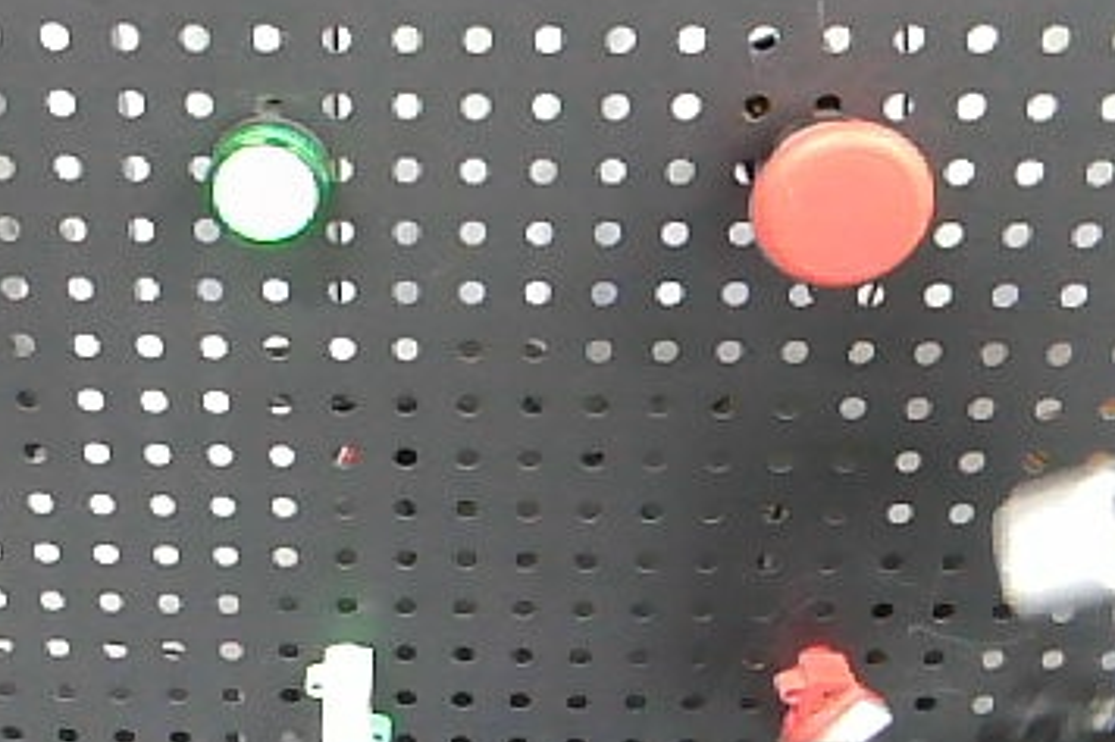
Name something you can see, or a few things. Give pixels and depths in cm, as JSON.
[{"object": "green illuminated push button", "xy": [270, 183], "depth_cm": 34.6}]
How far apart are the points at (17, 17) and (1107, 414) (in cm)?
28.1
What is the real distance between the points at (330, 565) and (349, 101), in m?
0.13
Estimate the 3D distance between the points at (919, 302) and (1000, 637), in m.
0.11
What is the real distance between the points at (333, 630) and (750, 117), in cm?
17.6
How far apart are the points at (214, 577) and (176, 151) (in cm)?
12.0
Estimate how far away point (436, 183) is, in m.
0.36
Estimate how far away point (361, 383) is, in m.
0.39
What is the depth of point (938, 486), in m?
0.39
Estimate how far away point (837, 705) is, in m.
0.41
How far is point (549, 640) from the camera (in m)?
0.41
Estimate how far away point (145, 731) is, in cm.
43.5
